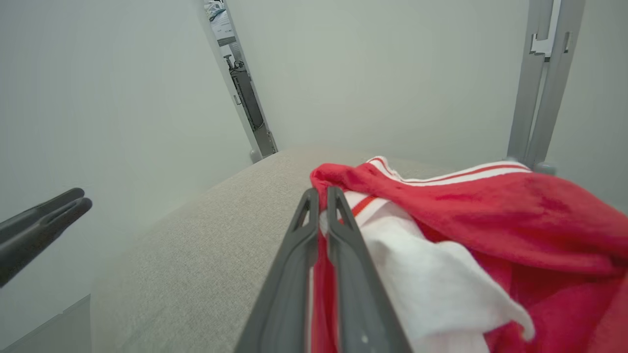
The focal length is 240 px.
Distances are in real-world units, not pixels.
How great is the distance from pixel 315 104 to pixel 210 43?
1.338 ft

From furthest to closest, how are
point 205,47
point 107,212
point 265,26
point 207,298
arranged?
point 265,26 > point 205,47 > point 107,212 > point 207,298

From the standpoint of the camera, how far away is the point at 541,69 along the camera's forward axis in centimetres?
45.0

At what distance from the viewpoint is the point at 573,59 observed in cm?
40.9

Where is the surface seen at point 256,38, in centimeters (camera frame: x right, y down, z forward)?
(-22.5, -54.2, 94.8)

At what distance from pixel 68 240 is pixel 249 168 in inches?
23.59

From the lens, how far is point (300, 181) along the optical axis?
42.2cm

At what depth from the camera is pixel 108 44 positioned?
619mm

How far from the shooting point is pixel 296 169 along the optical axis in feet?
1.540

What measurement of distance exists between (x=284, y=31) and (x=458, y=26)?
0.558 meters

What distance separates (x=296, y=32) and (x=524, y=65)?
0.643 meters

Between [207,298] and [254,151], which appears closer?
[207,298]

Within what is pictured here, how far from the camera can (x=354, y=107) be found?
80.1 cm

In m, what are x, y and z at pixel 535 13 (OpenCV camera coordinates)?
(0.405, -0.297, 0.415)

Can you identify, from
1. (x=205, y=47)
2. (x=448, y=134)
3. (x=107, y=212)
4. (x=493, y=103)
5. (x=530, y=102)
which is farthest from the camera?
(x=205, y=47)

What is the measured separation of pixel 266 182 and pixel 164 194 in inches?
21.27

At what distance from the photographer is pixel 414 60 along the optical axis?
0.602m

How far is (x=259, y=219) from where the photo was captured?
35.8cm

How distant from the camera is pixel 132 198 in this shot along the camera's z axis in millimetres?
743

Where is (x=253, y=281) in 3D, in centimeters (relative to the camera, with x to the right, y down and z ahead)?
(-6.6, 11.7, 26.7)

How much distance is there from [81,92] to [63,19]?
17.2cm

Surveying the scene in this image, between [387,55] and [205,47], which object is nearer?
[387,55]

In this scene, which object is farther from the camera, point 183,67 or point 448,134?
point 183,67
